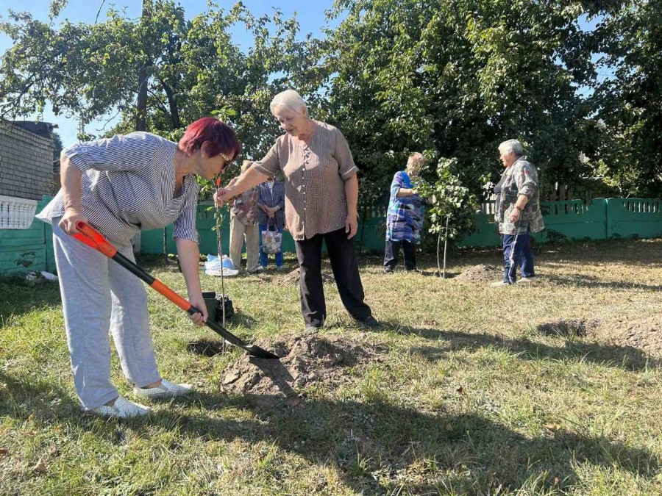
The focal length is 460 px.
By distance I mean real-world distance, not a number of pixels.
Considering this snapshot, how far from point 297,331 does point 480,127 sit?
7.83 meters

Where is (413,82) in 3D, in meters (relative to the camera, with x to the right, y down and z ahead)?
(1.80, -3.63, 10.10)

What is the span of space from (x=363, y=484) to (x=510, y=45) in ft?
30.3

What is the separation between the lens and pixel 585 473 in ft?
5.82

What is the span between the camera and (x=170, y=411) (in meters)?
2.37

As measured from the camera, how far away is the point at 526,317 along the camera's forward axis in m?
4.14

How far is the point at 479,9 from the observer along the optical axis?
9602mm

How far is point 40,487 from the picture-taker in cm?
175

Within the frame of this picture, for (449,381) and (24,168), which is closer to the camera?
(449,381)

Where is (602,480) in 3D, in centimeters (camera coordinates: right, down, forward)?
(101, 86, 171)

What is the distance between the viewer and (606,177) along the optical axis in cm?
1438

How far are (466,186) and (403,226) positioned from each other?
9.94 ft

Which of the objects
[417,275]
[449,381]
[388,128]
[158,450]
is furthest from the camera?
[388,128]

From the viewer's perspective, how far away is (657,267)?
24.5 feet

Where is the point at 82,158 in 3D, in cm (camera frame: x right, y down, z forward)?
(-110, -40, 204)

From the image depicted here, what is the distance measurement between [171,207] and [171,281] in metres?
4.74

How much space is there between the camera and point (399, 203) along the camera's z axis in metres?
7.00

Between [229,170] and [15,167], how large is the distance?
5.23 m

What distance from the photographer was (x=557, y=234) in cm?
1147

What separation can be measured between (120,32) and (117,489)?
12.4m

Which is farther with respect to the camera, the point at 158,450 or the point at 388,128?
the point at 388,128

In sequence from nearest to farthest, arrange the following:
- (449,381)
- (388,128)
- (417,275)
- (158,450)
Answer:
(158,450) < (449,381) < (417,275) < (388,128)

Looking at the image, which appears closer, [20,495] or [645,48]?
[20,495]
